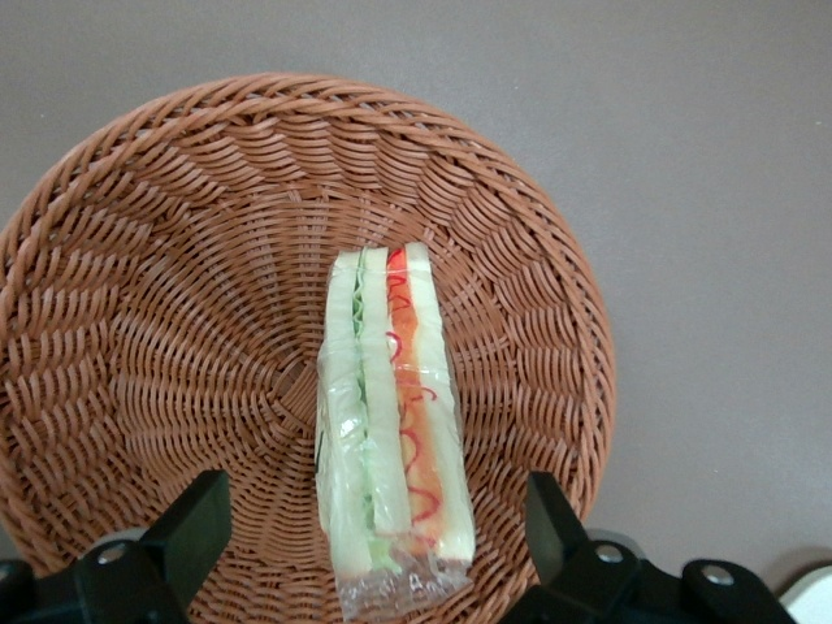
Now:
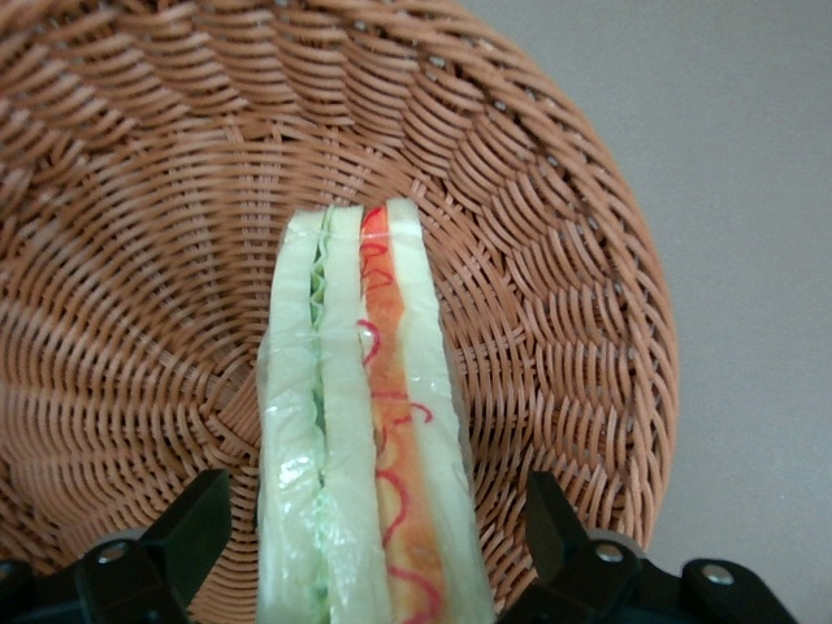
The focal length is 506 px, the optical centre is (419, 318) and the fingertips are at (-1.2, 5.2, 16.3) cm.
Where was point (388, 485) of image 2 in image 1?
[407, 439]
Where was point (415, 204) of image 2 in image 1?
[426, 246]
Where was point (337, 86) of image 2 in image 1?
[370, 165]
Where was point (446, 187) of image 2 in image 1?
[449, 233]
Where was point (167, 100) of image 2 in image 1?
[249, 174]
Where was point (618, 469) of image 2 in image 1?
[574, 441]
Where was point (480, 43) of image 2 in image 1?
[472, 143]
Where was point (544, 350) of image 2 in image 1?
[522, 353]
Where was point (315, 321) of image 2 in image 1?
[357, 333]
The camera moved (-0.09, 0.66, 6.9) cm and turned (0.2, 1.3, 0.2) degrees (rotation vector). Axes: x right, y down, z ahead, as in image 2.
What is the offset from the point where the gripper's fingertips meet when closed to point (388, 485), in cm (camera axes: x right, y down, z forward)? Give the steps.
Match in image 1: (407, 439)
Lens distortion: small
Corrected for the turn = (407, 439) rotated by (-0.2, -1.3, -0.2) degrees = (396, 441)
Parallax in y = 441 − 485 = -44 px
Pixels from centre = 441 − 318 = 123 px
Depth = (focal length × move down − pixels from centre × move ahead) ÷ parallax = (506 × 0.66 − 123 × 6.9) ÷ (-44) = (333.96 − 848.7) ÷ (-44) = -514.74 ÷ (-44) = 11.7 cm
Right of the camera = (x − centre x) × depth ÷ focal length = (388 − 419) × 11.7 ÷ 506 = -0.7 cm
Down from the camera = (y − centre y) × depth ÷ focal length = (485 − 318) × 11.7 ÷ 506 = 3.9 cm
From the fingertips = (right, down, depth) − fingertips = (-0.7, 3.9, 11.7) − (-1.2, 5.2, 16.3) = (0.5, -1.3, -4.6) cm
Would closing now pinch that exact spot? no
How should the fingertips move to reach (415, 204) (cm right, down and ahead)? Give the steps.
Match in image 1: (426, 246)
Lens distortion: small
Corrected for the turn = (426, 246) rotated by (-0.2, -1.3, -0.2) degrees = (414, 248)
Parallax in y = 248 − 204 = 44 px
Pixels from centre = 248 − 318 = -70 px
Depth = (focal length × move down − pixels from centre × move ahead) ÷ parallax = (506 × 0.66 − (-70) × 6.9) ÷ 44 = (333.96 − (-483)) ÷ 44 = 816.96 ÷ 44 = 18.6 cm
Right of the camera = (x − centre x) × depth ÷ focal length = (415 − 419) × 18.6 ÷ 506 = -0.1 cm
Down from the camera = (y − centre y) × depth ÷ focal length = (204 − 318) × 18.6 ÷ 506 = -4.2 cm
From the fingertips = (right, down, depth) − fingertips = (-0.1, -4.2, 18.6) − (-1.2, 5.2, 16.3) = (1.1, -9.4, 2.3) cm
Would closing now pinch that exact spot? no
